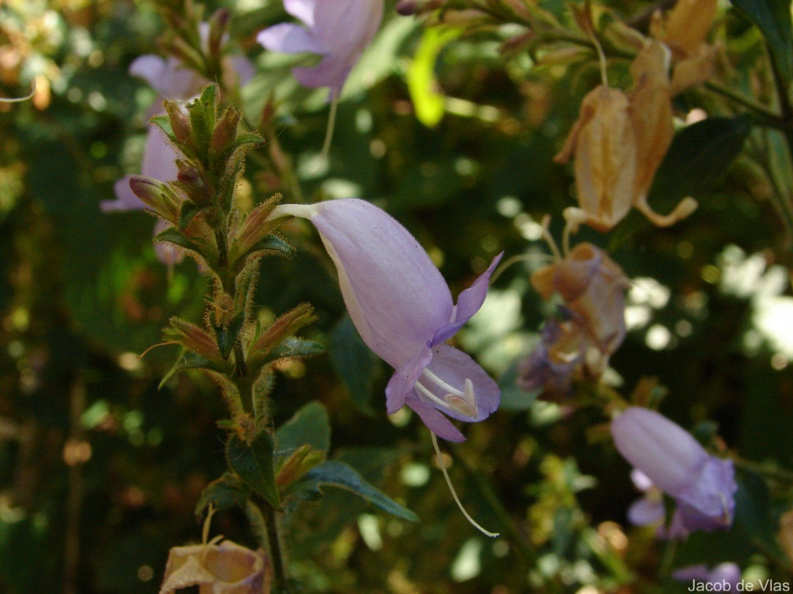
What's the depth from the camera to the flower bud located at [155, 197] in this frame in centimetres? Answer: 15.9
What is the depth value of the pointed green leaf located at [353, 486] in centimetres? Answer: 18.1
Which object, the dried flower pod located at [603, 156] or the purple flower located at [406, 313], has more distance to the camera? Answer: dried flower pod
